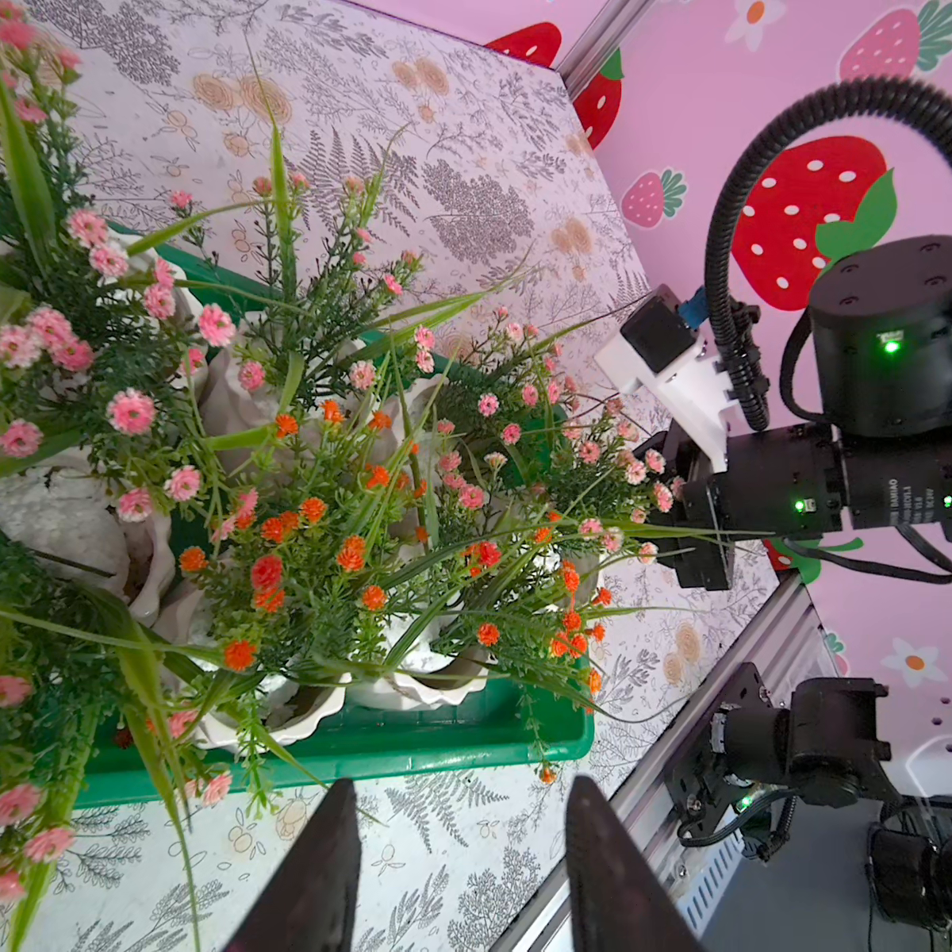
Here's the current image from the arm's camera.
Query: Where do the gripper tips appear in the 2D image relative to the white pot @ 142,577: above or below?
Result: Below.
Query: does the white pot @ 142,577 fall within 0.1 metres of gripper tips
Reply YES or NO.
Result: NO.
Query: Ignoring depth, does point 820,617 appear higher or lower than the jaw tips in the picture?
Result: Higher.
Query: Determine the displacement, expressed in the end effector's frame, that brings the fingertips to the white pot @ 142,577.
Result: Left: 0.142 metres, down: 0.046 metres, forward: 0.129 metres.
